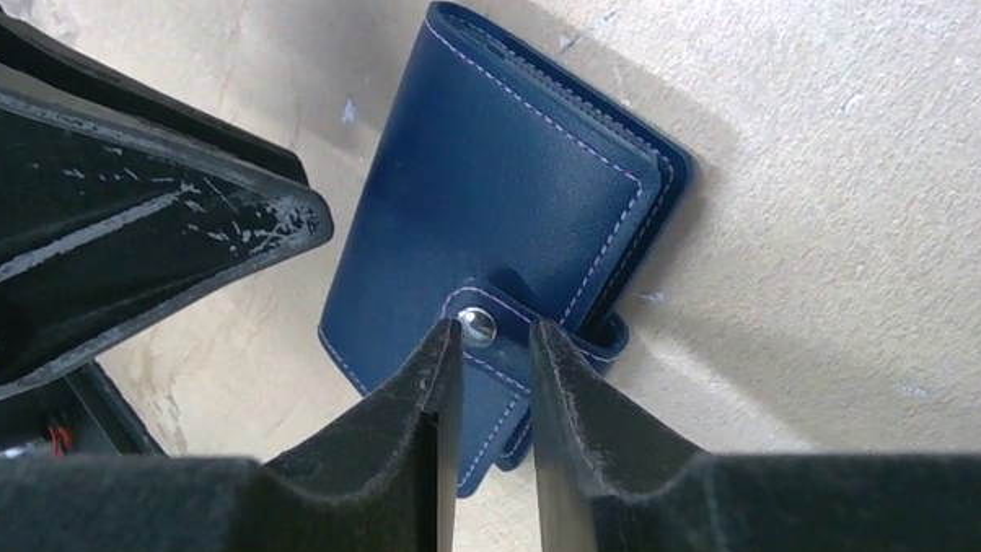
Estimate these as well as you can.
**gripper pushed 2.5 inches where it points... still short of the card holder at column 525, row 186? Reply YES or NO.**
NO

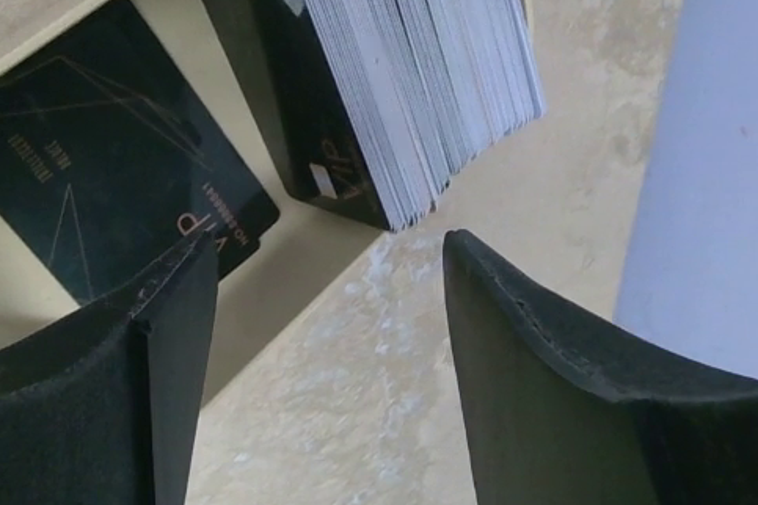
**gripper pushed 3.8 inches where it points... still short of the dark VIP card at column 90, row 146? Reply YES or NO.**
NO

